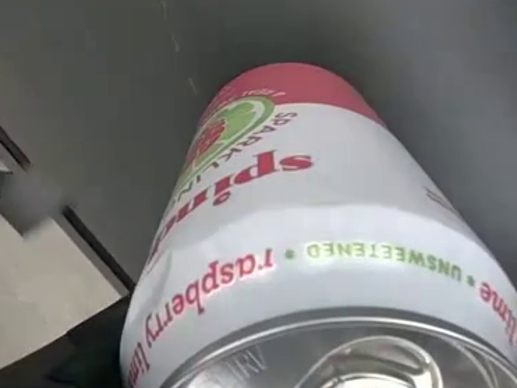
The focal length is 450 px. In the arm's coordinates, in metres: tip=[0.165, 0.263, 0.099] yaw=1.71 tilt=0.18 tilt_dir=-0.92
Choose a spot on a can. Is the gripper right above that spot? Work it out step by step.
Can: at (323, 341)
Spot straight below the gripper: (308, 292)
Gap right in the image: about 0.005 m
Gap up in the image: about 0.020 m, ignoring height (the point only appears below the landing spot because of the viewpoint)
Image right, in the arm's axes = (cos(yaw), sin(yaw)) = (cos(1.71), sin(1.71)) = (-0.139, 0.990)
Image up, in the arm's axes = (-sin(yaw), cos(yaw)) = (-0.990, -0.139)
Move = gap right * image right + gap up * image up = 0.005 * (-0.139, 0.990) + 0.020 * (-0.990, -0.139) = (-0.020, 0.002) m
Target = tip + move = (0.165, 0.263) + (-0.020, 0.002) = (0.145, 0.265) m
Length of the move = sqrt((-0.020)^2 + 0.002^2) = 0.02010 m
Lined up (within 0.02 m)? 0.02010 >= 0.02, so no
